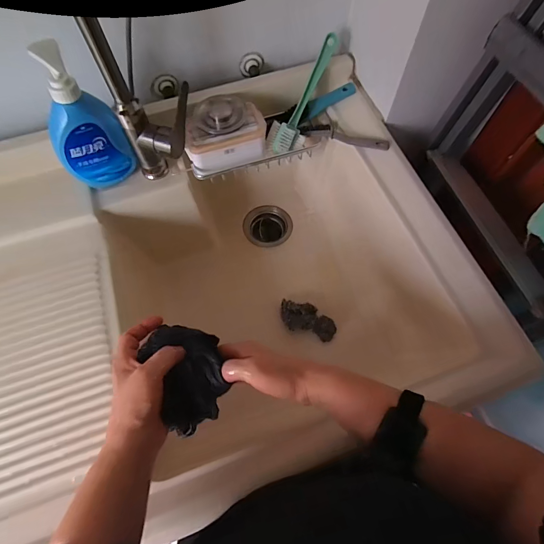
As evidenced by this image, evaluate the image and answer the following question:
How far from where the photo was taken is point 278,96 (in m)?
0.695

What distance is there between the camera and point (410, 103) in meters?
0.606

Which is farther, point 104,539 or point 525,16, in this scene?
point 525,16

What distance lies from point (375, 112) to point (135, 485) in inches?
24.47

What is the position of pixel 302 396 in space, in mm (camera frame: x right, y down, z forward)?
(31, 127, 361)

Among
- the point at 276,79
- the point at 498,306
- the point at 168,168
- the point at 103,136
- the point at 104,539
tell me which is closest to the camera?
the point at 104,539

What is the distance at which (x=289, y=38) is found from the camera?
604 millimetres

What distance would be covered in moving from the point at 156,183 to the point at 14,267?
269 mm

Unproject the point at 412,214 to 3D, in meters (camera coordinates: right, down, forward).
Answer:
(0.212, -0.087, 0.534)

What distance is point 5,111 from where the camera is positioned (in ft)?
1.878

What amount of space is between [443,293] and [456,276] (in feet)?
0.095

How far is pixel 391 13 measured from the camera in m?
0.500

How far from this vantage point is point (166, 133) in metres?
0.507

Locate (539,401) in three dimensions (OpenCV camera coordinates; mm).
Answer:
(790, 384, 1043)

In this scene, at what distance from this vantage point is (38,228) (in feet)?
1.999

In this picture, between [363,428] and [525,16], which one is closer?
[363,428]

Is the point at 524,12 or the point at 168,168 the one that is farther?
the point at 168,168

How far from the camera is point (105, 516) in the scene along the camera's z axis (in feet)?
0.922

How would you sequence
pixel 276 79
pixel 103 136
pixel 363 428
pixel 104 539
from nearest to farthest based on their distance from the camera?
pixel 104 539
pixel 363 428
pixel 103 136
pixel 276 79

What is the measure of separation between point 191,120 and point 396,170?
335 millimetres

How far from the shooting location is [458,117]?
1.836 ft

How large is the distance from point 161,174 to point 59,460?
1.413 feet

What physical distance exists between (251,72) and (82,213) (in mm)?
387
